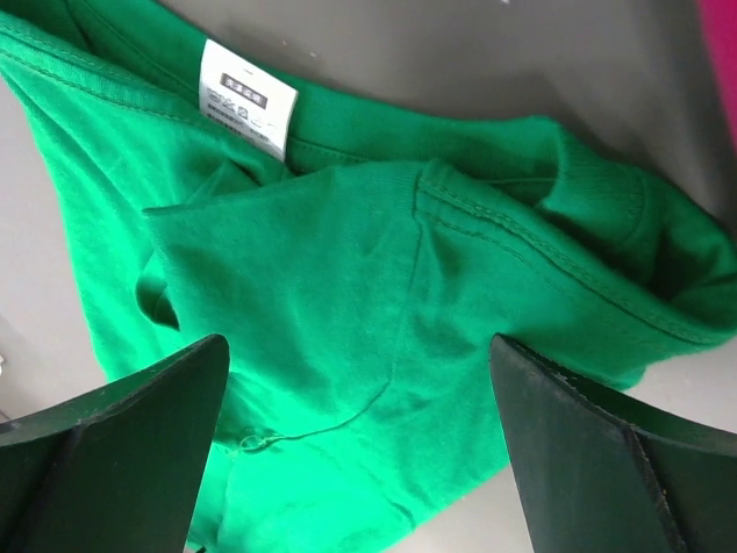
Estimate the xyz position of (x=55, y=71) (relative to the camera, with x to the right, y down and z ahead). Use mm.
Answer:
(-96, -63, 139)

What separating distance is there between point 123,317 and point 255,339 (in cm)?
11.8

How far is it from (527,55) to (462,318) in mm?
77

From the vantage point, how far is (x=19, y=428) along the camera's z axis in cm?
7.3

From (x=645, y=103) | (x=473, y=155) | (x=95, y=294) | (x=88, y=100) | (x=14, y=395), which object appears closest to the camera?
(x=645, y=103)

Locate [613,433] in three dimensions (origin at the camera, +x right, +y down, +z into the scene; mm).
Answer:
(41, 27, 76)

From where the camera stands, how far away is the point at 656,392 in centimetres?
14.0

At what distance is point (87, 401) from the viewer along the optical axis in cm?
8.8

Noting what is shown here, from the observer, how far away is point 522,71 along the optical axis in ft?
0.332

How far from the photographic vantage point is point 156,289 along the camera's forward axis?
0.663 ft

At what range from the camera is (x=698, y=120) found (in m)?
0.093

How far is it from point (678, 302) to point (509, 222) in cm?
4.9

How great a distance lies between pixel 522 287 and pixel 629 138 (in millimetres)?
46

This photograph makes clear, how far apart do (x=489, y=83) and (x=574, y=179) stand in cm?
3.0

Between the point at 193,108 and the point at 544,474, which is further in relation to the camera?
the point at 193,108

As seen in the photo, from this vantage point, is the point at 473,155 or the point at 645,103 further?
the point at 473,155

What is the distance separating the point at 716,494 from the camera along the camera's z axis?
54 mm

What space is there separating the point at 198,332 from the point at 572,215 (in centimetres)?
12.2

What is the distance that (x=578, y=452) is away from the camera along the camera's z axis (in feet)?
0.290

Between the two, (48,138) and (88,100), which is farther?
(48,138)

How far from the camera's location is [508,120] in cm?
10.9

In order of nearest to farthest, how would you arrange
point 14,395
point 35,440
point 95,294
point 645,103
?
1. point 35,440
2. point 645,103
3. point 95,294
4. point 14,395

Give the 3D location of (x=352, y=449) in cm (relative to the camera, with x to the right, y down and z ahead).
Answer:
(-0.7, 7.7, 20.2)
